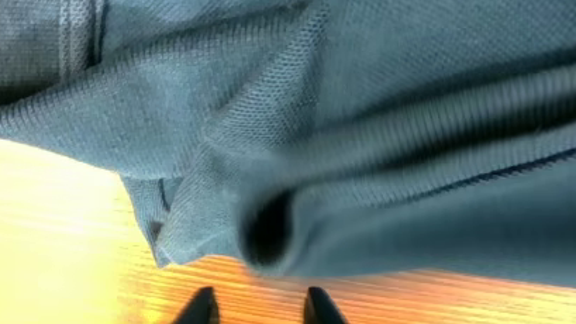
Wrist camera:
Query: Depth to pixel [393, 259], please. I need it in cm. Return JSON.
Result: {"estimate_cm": 18.2}
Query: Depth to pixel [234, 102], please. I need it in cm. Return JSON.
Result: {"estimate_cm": 11.7}
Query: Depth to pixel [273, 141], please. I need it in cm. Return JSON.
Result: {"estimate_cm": 12.7}
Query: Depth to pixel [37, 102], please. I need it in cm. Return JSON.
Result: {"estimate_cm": 10.6}
